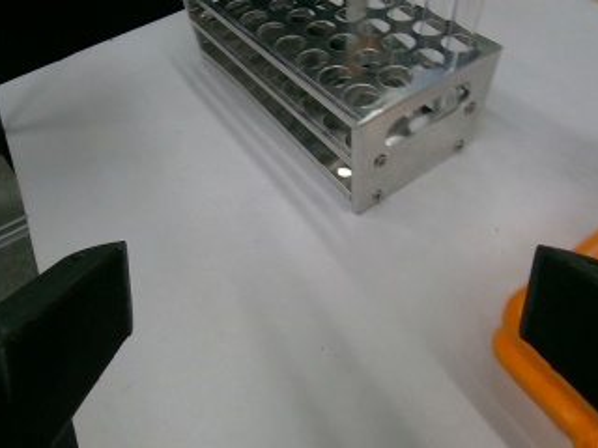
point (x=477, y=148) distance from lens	0.284m
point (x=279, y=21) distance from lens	0.270m
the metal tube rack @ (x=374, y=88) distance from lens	0.218m
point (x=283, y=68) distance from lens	0.244m
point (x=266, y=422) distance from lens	0.198m
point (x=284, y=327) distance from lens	0.225m
